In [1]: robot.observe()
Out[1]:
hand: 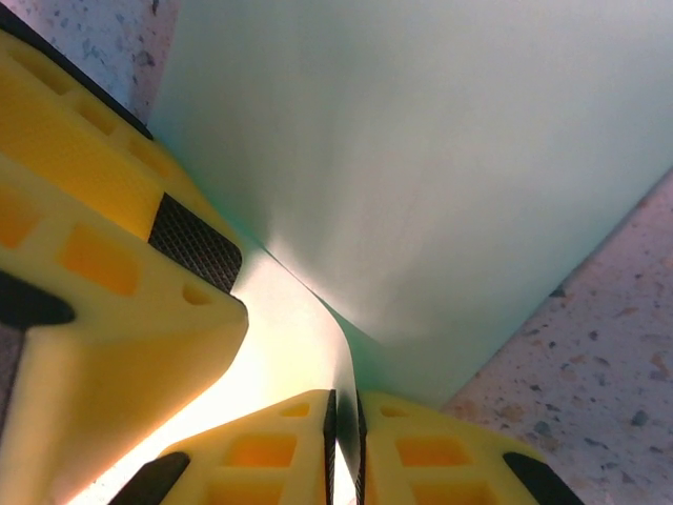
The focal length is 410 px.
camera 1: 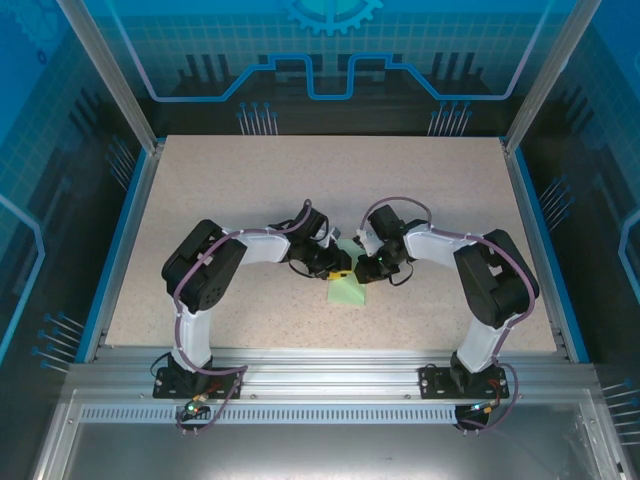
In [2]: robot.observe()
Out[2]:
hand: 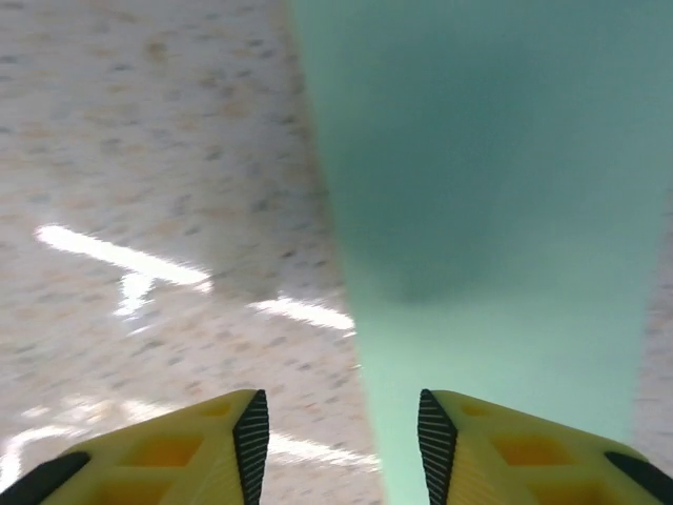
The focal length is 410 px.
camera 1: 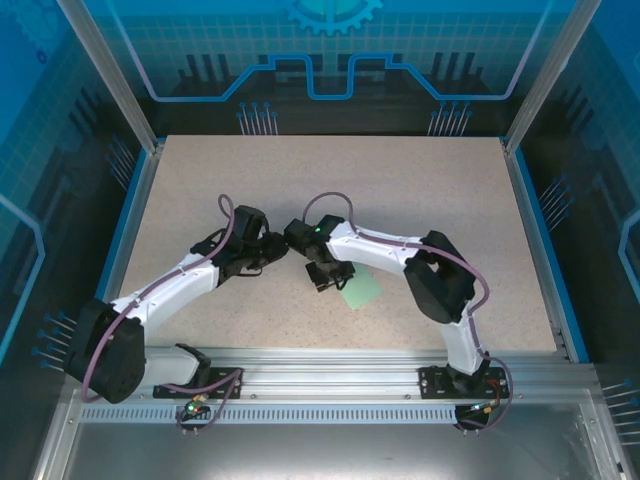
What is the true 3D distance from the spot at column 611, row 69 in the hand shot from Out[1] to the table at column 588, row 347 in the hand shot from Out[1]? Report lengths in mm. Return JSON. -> {"result_mm": 45}
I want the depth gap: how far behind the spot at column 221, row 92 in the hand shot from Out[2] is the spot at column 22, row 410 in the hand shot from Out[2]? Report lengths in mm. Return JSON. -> {"result_mm": 29}
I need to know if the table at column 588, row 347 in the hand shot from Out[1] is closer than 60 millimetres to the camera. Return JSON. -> {"result": false}
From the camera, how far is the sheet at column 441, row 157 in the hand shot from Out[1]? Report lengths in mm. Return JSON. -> {"result_mm": 75}
